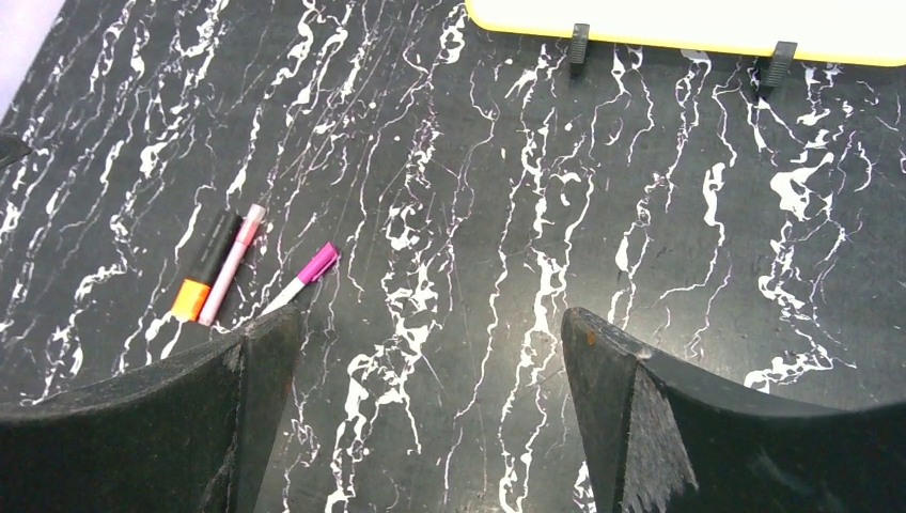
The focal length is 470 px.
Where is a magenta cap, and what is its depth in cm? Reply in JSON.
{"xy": [328, 255], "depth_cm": 40.5}
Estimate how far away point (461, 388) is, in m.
0.355
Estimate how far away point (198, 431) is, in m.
0.088
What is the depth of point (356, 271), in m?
0.403
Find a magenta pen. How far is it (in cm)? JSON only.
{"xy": [255, 211], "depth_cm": 43.6}
